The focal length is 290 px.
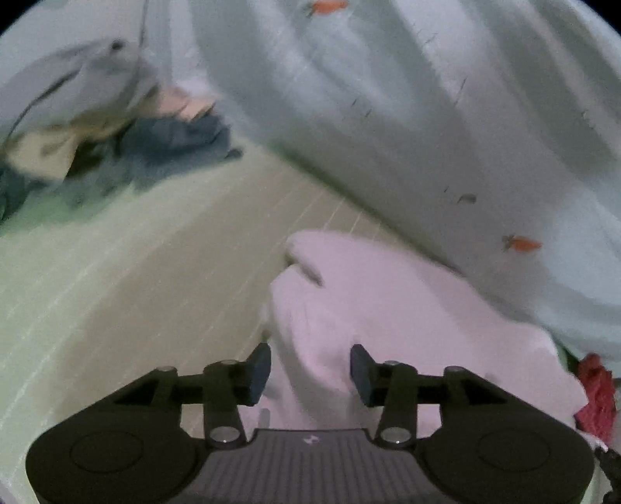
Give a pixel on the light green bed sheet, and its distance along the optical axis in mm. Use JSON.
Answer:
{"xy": [135, 291], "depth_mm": 236}

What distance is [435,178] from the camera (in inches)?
13.86

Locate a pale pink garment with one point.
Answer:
[389,310]

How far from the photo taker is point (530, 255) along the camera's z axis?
13.65 inches

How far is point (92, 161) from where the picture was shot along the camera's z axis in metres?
0.25

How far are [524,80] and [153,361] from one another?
19.30 inches

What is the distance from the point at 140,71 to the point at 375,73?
29.0 cm

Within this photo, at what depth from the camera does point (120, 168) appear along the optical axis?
28.1cm

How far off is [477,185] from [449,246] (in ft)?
0.38

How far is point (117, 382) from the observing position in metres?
0.18

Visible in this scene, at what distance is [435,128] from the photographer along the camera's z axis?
0.30 metres

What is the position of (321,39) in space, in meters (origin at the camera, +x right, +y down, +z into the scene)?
(-0.001, -0.333, 0.289)

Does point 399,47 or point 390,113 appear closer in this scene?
point 399,47

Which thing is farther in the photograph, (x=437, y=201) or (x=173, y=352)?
(x=437, y=201)

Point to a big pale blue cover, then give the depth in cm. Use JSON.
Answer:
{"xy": [427, 117], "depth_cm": 30.0}

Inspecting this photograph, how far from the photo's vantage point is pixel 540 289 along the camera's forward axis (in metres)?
0.38

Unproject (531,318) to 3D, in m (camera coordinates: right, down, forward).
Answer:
(0.395, 0.064, 0.440)

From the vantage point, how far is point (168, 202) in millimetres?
314

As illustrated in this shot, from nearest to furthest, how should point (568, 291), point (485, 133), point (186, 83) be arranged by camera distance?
1. point (485, 133)
2. point (568, 291)
3. point (186, 83)

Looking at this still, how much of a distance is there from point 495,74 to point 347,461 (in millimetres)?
385
